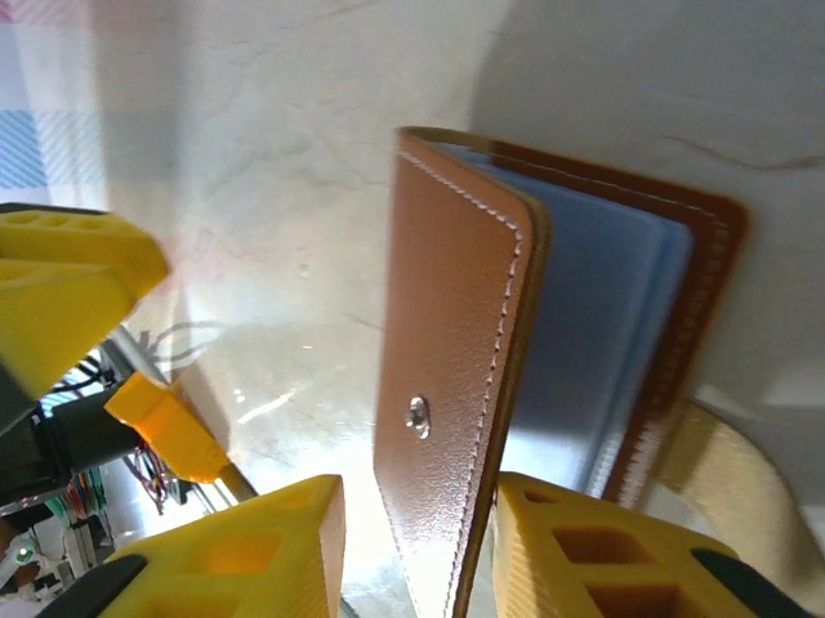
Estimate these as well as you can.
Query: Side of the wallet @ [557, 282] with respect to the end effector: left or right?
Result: right
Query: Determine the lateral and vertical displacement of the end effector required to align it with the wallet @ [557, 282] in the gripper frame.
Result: right by 33mm, up by 27mm
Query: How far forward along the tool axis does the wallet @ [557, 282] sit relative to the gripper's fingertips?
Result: approximately 38mm
